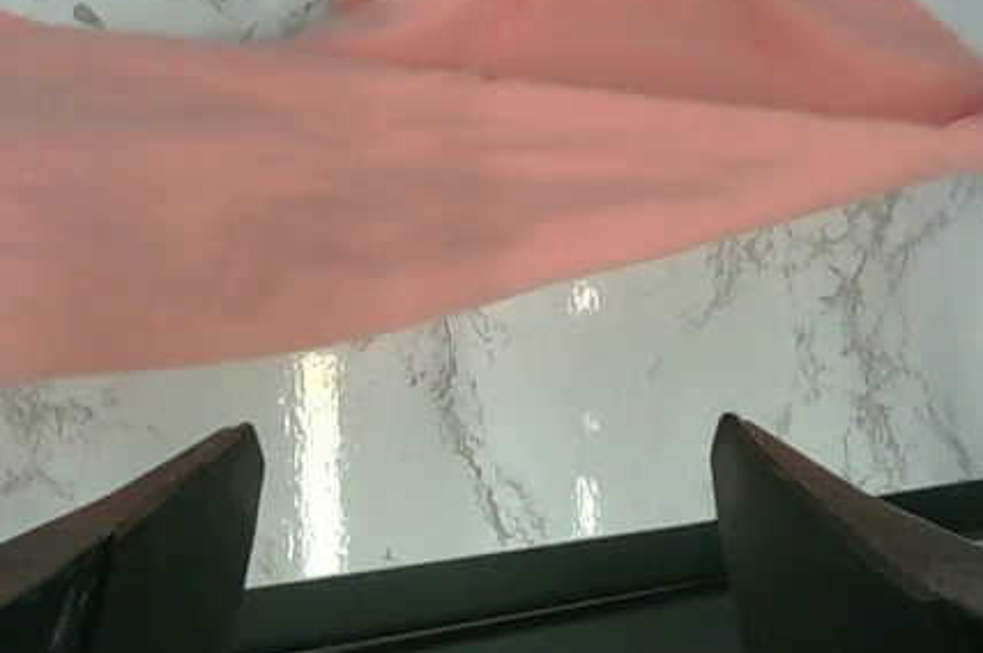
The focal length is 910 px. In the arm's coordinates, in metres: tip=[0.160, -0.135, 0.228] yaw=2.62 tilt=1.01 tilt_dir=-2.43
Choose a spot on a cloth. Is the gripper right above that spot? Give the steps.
Cloth: at (620, 40)
Spot straight below the gripper: (218, 408)
Gap right in the picture ~ 0.181 m
Gap up in the picture ~ 0.171 m
Picture right, in the arm's axes = (cos(yaw), sin(yaw)) = (cos(2.62), sin(2.62)) = (-0.867, 0.498)
Picture up, in the arm's axes = (-sin(yaw), cos(yaw)) = (-0.498, -0.867)
Move = gap right * picture right + gap up * picture up = 0.181 * (-0.867, 0.498) + 0.171 * (-0.498, -0.867) = (-0.242, -0.058) m
New position = tip + move = (0.160, -0.135) + (-0.242, -0.058) = (-0.082, -0.193) m
Distance to move = sqrt((-0.242)**2 + (-0.058)**2) = 0.249 m
Lined up (within 0.02 m)? 0.249 >= 0.02, so no
